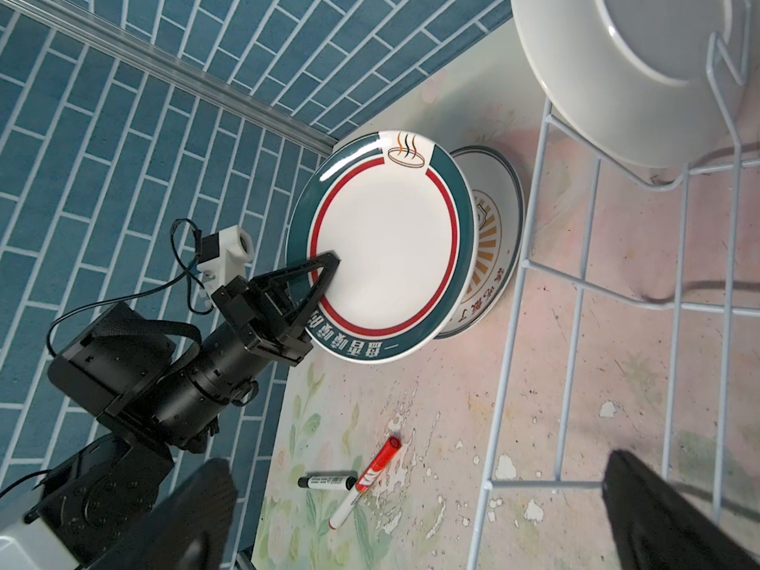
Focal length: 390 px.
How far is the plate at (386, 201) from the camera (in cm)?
35.0
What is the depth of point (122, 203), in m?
0.632
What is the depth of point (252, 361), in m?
0.335
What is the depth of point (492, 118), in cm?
45.1
